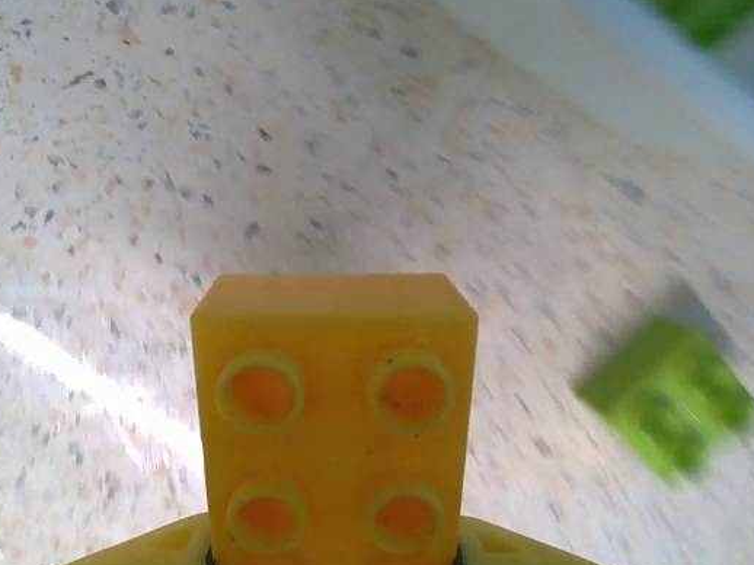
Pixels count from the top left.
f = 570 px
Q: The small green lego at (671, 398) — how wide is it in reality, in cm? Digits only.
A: 3.1
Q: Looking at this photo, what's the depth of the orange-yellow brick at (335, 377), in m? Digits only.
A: 0.066
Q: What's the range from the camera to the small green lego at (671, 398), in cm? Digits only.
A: 14.2
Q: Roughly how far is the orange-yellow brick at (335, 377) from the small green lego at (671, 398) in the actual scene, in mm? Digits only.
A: 115
